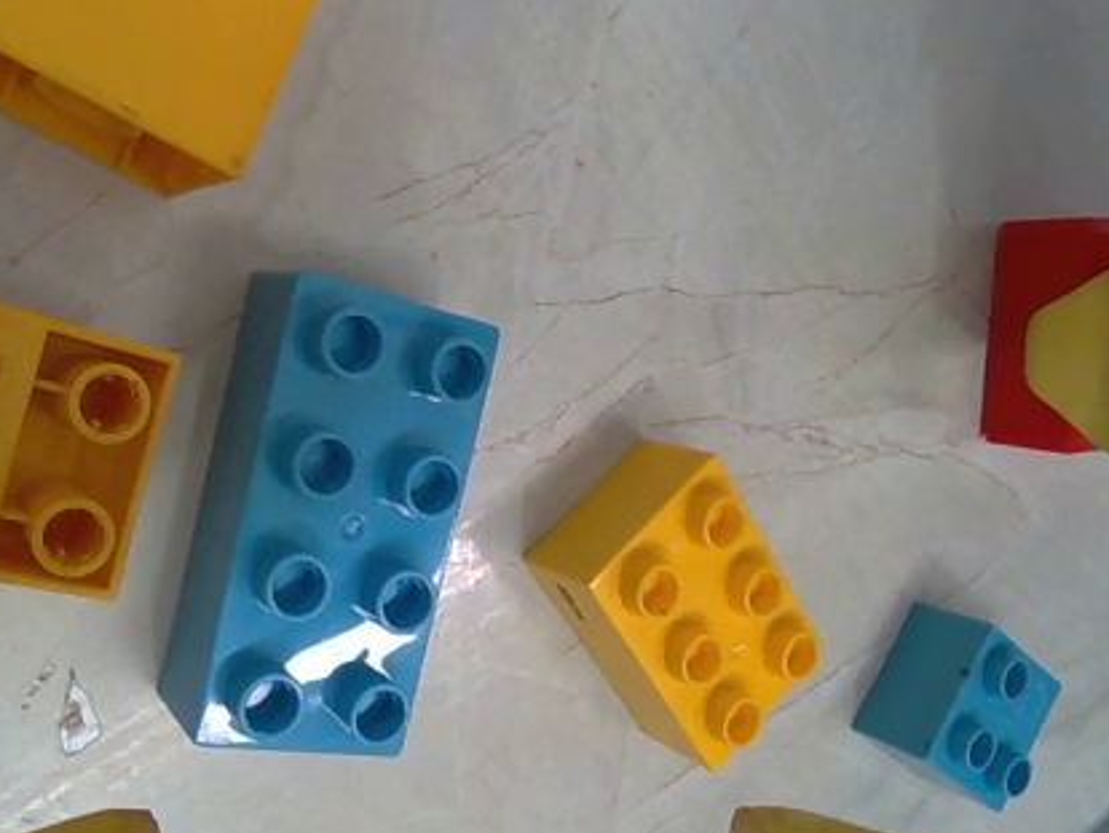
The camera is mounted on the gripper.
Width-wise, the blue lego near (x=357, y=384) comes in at 3.5 centimetres.
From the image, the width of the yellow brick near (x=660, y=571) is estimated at 3.5 centimetres.
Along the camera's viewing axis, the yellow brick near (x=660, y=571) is 16.6 centimetres out.
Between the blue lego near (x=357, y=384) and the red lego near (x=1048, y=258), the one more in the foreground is the blue lego.
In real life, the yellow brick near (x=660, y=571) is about 4.9 centimetres long.
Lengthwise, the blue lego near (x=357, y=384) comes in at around 6.1 centimetres.
